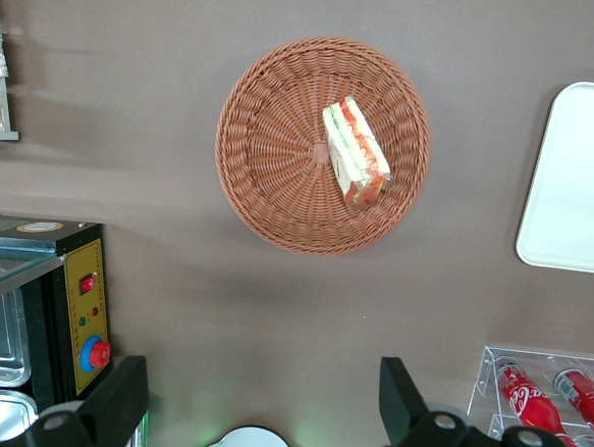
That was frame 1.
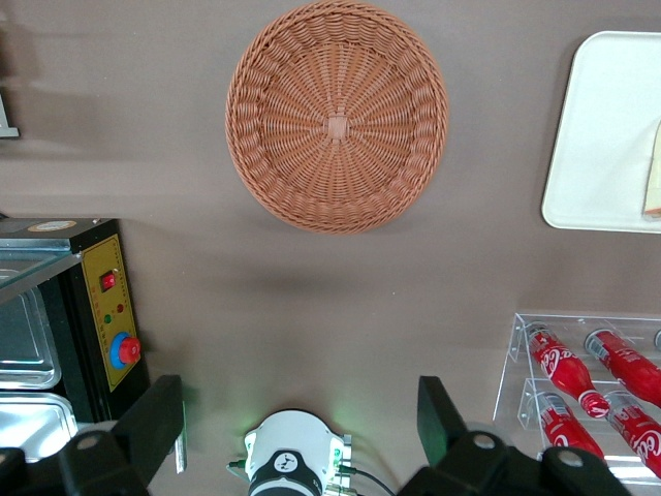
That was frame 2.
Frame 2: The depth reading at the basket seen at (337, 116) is 561 mm.
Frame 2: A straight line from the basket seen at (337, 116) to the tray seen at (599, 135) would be 373 mm long.
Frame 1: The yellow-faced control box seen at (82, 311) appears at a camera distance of 592 mm.
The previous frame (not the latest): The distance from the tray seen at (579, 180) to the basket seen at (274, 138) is 450 mm.
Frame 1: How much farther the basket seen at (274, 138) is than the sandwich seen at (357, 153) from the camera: 95 mm.
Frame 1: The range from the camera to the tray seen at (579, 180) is 576 mm.
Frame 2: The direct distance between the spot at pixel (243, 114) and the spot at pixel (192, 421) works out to 574 mm.
